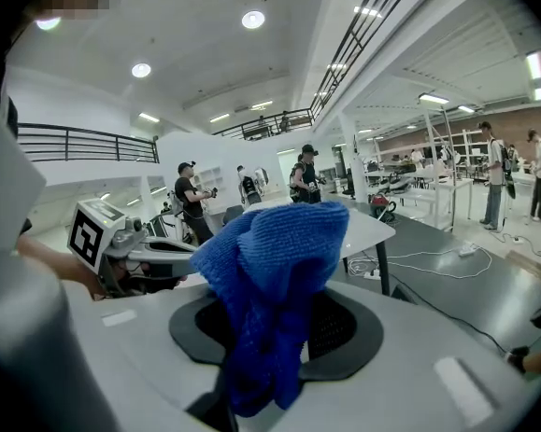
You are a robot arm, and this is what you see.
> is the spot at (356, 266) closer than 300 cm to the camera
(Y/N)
Y
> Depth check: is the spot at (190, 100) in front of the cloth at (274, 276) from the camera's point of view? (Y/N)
N
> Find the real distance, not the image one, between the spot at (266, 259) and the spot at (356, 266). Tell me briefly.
I get 164.6 cm.
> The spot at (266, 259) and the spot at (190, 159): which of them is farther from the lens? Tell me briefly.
The spot at (190, 159) lies farther out.
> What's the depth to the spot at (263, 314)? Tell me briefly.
Its depth is about 8.1 cm.
